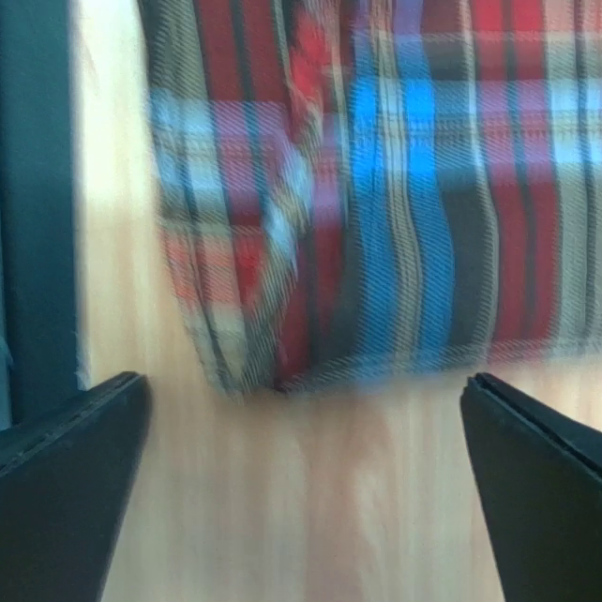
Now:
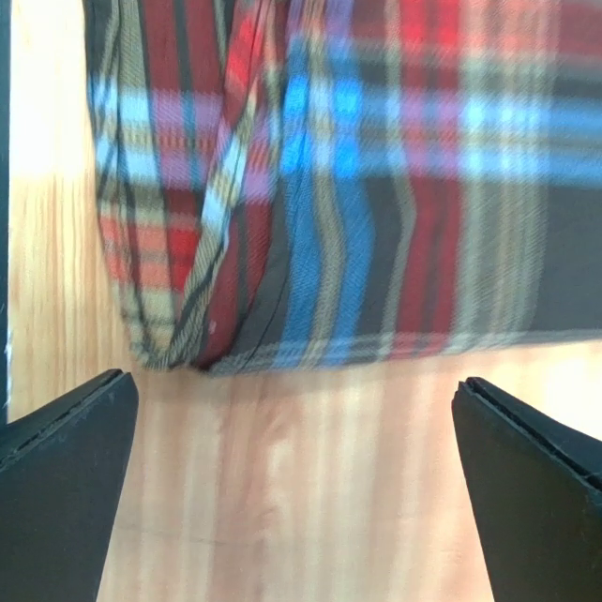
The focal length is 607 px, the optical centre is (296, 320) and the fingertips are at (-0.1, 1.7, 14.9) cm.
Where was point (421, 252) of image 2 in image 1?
[511, 255]
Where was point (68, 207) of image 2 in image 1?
[139, 233]
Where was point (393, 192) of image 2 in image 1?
[476, 193]
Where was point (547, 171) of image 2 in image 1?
out of view
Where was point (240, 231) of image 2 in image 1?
[307, 241]
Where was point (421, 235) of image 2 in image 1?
[511, 237]
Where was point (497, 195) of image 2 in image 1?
[597, 189]
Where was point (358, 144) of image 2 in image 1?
[434, 145]
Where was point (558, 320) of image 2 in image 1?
out of view
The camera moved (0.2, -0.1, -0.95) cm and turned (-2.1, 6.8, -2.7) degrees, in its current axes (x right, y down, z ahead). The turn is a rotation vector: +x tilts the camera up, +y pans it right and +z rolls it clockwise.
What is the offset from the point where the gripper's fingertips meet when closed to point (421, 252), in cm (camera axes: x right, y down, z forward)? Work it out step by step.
Same point in image 1: (511, 255)
Lens distortion: small
Corrected for the turn = (511, 255) rotated by (2.1, -6.8, 2.7) degrees = (437, 243)
Disparity in x = 437 - 421 = 16 px
Pixels from centre = 437 - 296 = 141 px
Depth = (focal length * move right - pixels from centre * move ahead) / disparity = (607 * 0.2 - 141 * (-0.95)) / 16 = (121.4 - (-133.95)) / 16 = 255.35 / 16 = 16.0 cm
Right of the camera = (x - centre x) * depth / focal length = (421 - 296) * 16.0 / 607 = 3.3 cm
Down from the camera = (y - centre y) * depth / focal length = (252 - 320) * 16.0 / 607 = -1.8 cm
Offset = (right, down, depth) - fingertips = (3.3, -1.8, 16.0) - (-0.1, 1.7, 14.9) = (3.4, -3.5, 1.1) cm
Would closing now pinch that exact spot? no
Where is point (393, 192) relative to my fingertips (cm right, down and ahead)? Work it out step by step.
Same point in image 1: (476, 193)
Lens distortion: small
Corrected for the turn = (476, 193) rotated by (2.1, -6.8, 2.7) degrees = (407, 180)
Disparity in x = 407 - 393 = 14 px
Pixels from centre = 407 - 296 = 111 px
Depth = (focal length * move right - pixels from centre * move ahead) / disparity = (607 * 0.2 - 111 * (-0.95)) / 14 = (121.4 - (-105.45)) / 14 = 226.85 / 14 = 16.2 cm
Right of the camera = (x - centre x) * depth / focal length = (393 - 296) * 16.2 / 607 = 2.6 cm
Down from the camera = (y - centre y) * depth / focal length = (192 - 320) * 16.2 / 607 = -3.4 cm
Offset = (right, down, depth) - fingertips = (2.6, -3.4, 16.2) - (-0.1, 1.7, 14.9) = (2.7, -5.1, 1.3) cm
Would closing now pinch that exact spot? no
